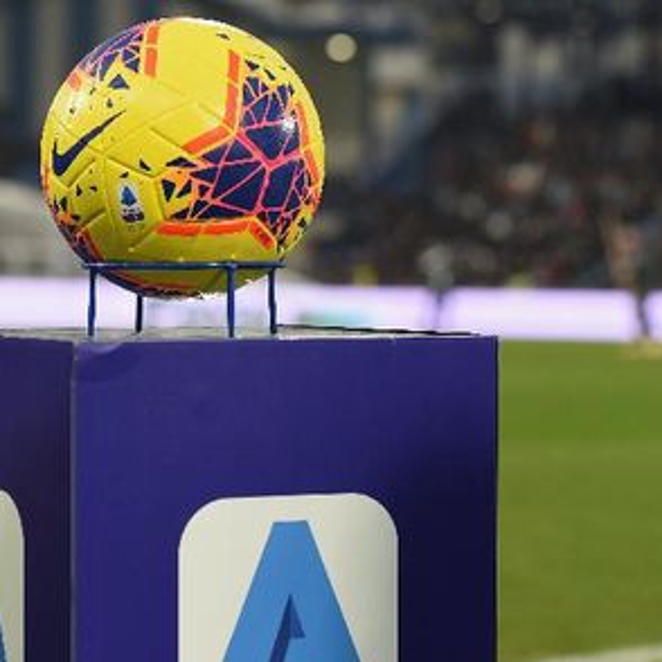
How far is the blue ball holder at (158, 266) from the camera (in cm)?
385.0
